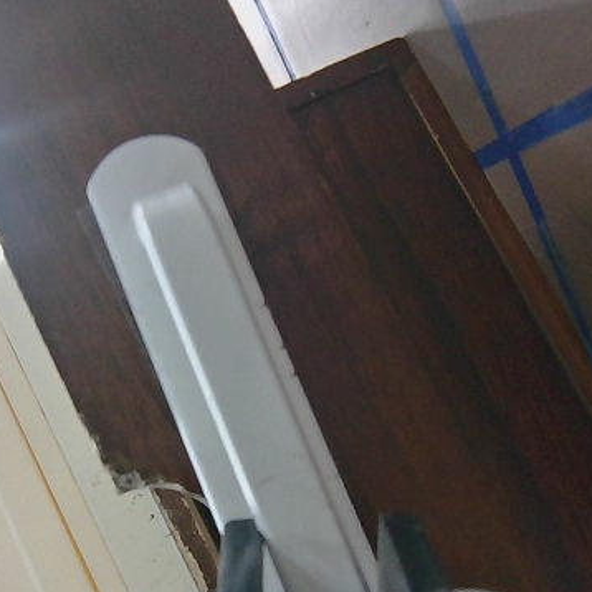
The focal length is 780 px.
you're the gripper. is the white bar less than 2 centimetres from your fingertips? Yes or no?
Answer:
no
